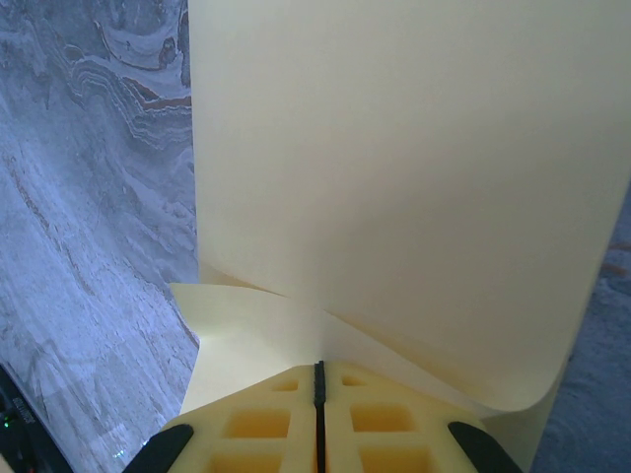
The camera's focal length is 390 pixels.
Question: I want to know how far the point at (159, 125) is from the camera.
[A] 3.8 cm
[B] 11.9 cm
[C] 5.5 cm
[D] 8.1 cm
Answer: [B]

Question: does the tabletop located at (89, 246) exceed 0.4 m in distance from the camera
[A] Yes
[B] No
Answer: [B]

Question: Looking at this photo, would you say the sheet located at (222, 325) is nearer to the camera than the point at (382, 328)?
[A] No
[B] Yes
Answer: [A]

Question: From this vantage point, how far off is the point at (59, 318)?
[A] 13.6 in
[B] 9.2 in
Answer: [B]

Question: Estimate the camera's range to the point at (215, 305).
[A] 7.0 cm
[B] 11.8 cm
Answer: [B]

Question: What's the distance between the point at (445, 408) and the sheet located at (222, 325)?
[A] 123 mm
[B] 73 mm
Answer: [B]

